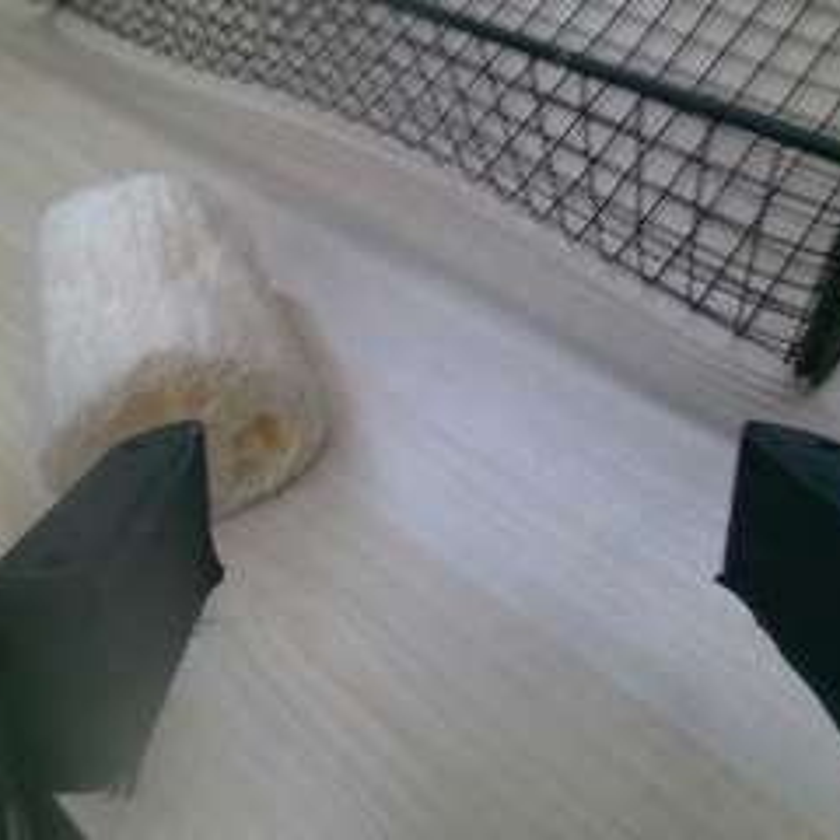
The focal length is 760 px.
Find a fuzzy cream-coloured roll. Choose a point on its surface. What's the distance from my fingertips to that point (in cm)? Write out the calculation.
Where the fingertips would meet: pixel (461, 463), depth: about 11.2 cm
Fuzzy cream-coloured roll: pixel (169, 341), depth: about 16.4 cm
Forward = object depth - fingertip depth = 16.4 - 11.2 = 5.2 cm
Right of the fingertips: about -5.9 cm
Down from the fingertips: about -2.3 cm
Total distance = sqrt(forward^2 + right^2 + down^2) = sqrt(5.2^2 + (-5.9)^2 + (-2.3)^2) = 8.2 cm
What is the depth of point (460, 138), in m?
0.243
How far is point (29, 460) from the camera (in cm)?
24.5
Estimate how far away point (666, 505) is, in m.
0.179
